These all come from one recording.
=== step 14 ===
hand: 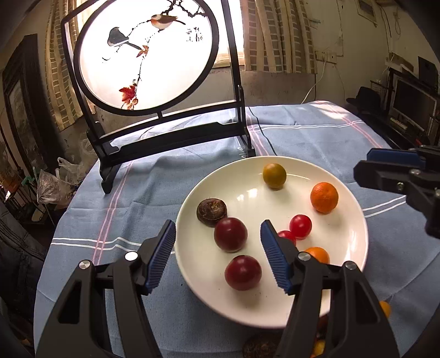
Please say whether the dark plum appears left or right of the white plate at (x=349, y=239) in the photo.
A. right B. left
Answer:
B
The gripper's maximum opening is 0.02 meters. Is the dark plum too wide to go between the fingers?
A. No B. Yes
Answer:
B
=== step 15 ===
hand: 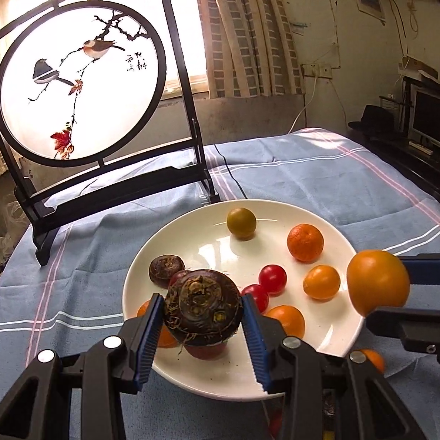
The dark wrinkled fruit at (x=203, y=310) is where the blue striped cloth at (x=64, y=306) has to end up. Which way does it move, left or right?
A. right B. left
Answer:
A
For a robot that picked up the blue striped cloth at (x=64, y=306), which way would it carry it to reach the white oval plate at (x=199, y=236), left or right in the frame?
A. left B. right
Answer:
B
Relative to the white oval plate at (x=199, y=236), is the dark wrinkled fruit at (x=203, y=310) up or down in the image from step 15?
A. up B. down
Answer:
B
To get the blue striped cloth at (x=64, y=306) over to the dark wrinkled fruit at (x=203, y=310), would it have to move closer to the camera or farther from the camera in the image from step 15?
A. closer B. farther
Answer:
A
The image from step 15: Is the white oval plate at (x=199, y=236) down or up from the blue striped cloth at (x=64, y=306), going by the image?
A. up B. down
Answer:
A
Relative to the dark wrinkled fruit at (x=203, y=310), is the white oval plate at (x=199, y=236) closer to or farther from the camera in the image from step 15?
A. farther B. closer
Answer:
A
